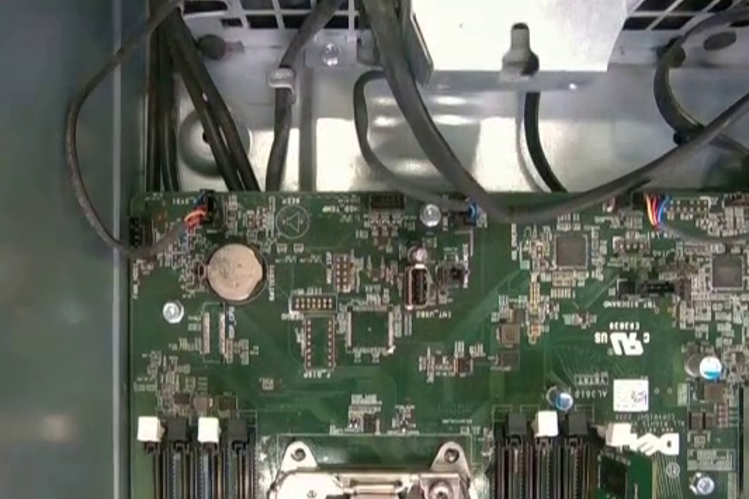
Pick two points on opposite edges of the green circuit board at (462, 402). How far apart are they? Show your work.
Actual size ≈ 22.4 cm
Edges: (131, 388), (739, 414)
Size in the image = √((739 − 131)² + (414 − 388)²) = 609 px
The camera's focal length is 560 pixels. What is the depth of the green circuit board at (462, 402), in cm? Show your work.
Distance from the camera = focal length × actual size ÷ size in the image = 560 × 22.4 ÷ 609 = 20.6 cm
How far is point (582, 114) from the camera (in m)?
0.218
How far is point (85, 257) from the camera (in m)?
0.177
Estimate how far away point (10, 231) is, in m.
0.136
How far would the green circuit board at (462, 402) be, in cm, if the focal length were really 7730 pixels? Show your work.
Distance from the camera = focal length × actual size ÷ size in the image = 7730 × 22.4 ÷ 609 = 284.3 cm
